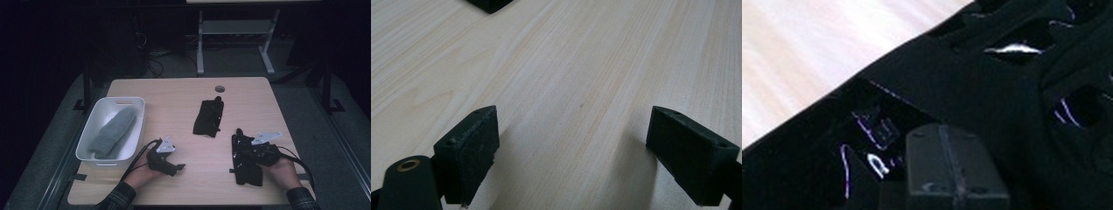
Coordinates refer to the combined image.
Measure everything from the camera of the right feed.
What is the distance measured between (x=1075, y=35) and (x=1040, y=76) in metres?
0.019

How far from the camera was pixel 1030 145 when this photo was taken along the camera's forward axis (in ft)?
0.338

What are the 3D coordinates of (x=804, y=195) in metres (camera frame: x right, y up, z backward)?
(-0.028, -0.021, -0.093)

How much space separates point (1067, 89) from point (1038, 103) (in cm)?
1.1

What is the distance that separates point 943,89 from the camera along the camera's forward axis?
112 mm

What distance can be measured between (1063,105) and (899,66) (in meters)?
0.045

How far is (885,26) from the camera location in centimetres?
14.4

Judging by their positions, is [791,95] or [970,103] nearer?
[970,103]

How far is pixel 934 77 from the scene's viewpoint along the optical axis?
0.115 metres

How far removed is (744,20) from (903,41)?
0.056 meters

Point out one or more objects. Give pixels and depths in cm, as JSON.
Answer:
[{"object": "glove", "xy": [1071, 70], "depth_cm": 12.0}]

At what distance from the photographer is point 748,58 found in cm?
13.6

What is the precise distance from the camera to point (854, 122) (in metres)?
0.104

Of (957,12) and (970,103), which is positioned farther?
(957,12)

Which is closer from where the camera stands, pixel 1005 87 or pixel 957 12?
pixel 1005 87

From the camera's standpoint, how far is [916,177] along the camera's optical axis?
3.05 inches

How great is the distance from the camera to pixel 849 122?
4.11 inches

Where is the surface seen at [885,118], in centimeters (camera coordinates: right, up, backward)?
(-1.1, -0.3, -10.5)
